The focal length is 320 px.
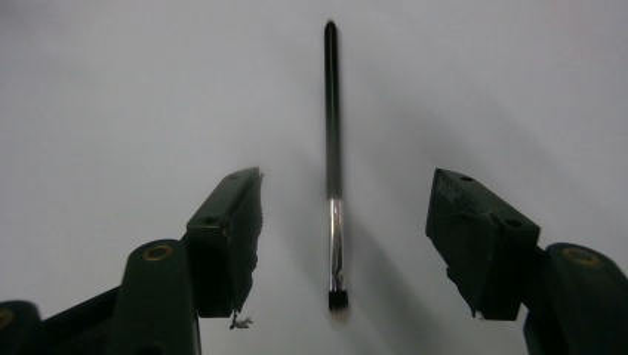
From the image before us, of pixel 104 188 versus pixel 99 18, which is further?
pixel 99 18

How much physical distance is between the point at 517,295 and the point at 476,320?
0.077 m

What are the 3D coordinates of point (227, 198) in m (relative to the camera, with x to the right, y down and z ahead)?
(-0.022, 0.006, 0.082)

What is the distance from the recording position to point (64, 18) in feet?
0.656

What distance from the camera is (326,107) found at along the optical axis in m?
0.168

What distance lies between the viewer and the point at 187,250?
0.069 metres

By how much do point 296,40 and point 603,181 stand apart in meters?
0.168

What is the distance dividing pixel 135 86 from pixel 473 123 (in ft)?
0.607

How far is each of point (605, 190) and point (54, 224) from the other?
27.1cm

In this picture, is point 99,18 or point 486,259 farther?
point 99,18

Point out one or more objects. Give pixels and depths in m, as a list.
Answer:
- brush (333, 147): 0.162 m

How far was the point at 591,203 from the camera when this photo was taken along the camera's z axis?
0.482ft

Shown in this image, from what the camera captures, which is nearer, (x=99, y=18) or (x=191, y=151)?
(x=191, y=151)

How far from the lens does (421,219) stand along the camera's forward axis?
0.496 ft

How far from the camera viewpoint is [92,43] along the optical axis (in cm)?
19.3

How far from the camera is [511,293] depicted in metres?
0.073

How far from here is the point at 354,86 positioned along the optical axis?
17.2cm

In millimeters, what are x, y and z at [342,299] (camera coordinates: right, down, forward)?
(13, 55, 144)
